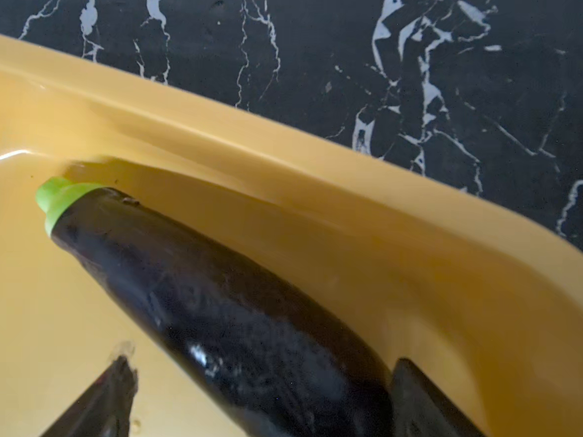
Q: Robot, how far are your fingertips from the thicker eggplant seen at (284, 366) (inches)? Digits only.
A: 0.7
